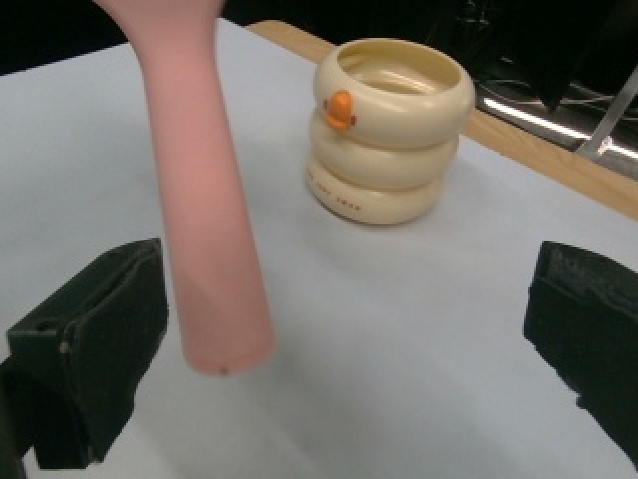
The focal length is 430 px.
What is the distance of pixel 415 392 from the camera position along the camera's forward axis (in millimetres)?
228

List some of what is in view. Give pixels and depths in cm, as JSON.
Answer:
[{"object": "brush handle", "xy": [206, 240], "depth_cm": 13.2}, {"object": "cream ringed cup", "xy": [389, 128], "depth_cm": 24.8}]

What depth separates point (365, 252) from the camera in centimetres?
29.3

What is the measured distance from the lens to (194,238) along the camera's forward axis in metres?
0.132

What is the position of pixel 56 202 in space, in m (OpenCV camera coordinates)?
(-0.184, -0.026, 0.296)

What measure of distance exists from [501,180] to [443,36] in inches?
53.60

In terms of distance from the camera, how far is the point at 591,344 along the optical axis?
0.078 metres

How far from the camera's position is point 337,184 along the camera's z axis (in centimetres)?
29.2

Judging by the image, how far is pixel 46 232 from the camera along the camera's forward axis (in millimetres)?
276

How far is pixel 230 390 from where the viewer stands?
0.714 feet

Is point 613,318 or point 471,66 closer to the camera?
point 613,318

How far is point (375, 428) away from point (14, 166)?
0.314 metres

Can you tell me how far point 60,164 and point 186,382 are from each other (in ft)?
0.700

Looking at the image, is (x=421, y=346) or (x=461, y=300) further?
(x=461, y=300)

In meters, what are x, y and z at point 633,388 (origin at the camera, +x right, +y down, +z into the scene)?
(0.050, 0.023, 0.070)

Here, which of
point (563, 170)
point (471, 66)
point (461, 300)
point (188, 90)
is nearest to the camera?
point (188, 90)

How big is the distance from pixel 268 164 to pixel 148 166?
93mm

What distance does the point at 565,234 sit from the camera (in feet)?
1.069
